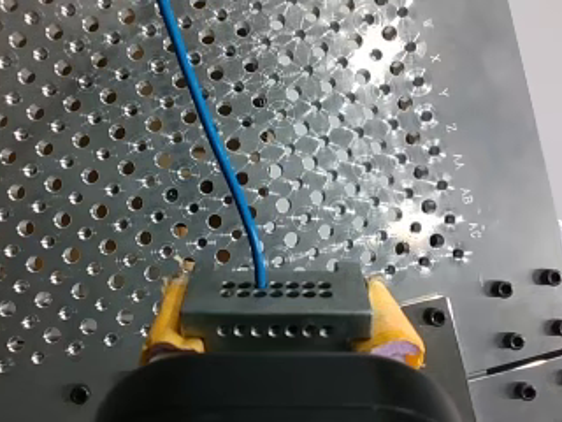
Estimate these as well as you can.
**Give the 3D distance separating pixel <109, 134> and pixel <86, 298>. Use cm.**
About 9.1cm.

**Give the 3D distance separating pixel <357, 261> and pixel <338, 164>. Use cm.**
About 5.6cm.

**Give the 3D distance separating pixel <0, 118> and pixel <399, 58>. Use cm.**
About 22.4cm.

